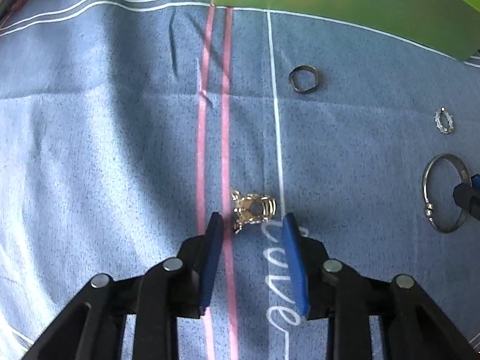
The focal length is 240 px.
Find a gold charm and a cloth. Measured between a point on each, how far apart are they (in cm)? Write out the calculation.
Gold charm: at (247, 207), depth ≈ 13.3 cm
Cloth: at (117, 106), depth ≈ 14.0 cm
Difference across the image ≈ 10.5 cm
Depth difference = 14.0 − 13.3 = 0.7 cm
Straight-line distance = √(difference across the image² + depth difference²) = √(10.5² + 0.7²) = 10.5 cm
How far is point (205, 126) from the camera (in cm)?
14.4
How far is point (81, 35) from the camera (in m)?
0.15
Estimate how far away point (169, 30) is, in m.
0.16
